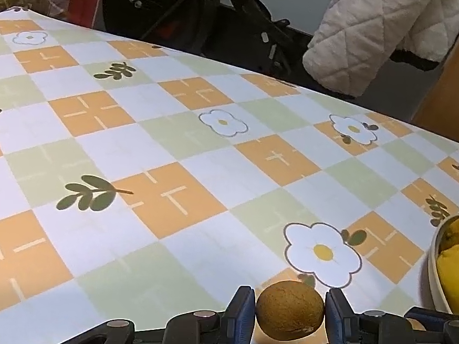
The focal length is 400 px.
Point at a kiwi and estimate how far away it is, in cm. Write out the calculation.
Position in the image: (289, 307)
Endpoints: (290, 281), (290, 340)
Size in pixels = 340 - 281 = 59 px
Physical size ≈ 2.4 cm
Distance = focal length · physical size / size in pixels = 400 · 2.4 / 59 = 16.3 cm
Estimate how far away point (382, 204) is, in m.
0.328
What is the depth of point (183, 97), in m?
0.337
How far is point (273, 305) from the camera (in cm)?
15.0
